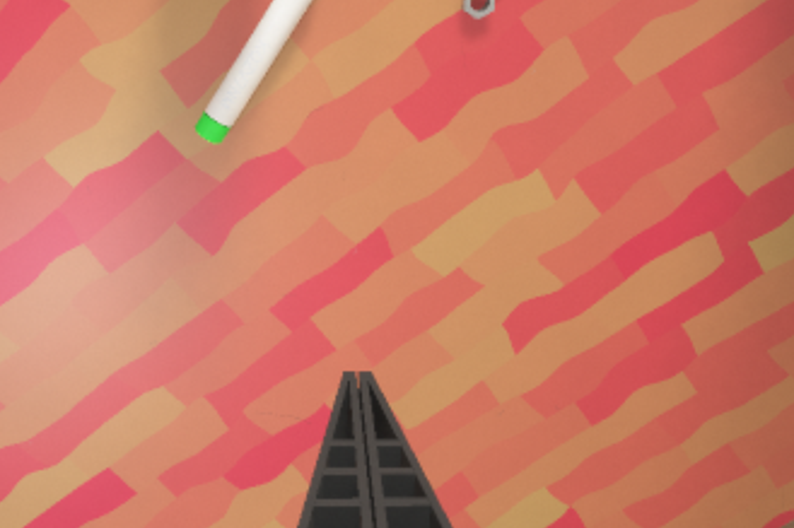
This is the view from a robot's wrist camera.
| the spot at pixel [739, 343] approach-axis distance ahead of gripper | 258 millimetres |
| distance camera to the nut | 369 millimetres |
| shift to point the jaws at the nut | Right 86 millimetres; up 67 millimetres |
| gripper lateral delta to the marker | Left 36 millimetres |
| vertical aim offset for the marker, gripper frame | Up 43 millimetres |
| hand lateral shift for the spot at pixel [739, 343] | Right 265 millimetres |
